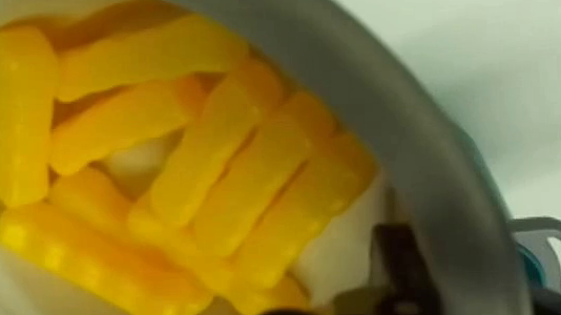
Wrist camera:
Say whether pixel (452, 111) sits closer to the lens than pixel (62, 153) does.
No
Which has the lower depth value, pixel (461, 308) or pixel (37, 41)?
Pixel (461, 308) is the nearer one.
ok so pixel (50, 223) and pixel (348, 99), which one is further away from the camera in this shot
pixel (50, 223)
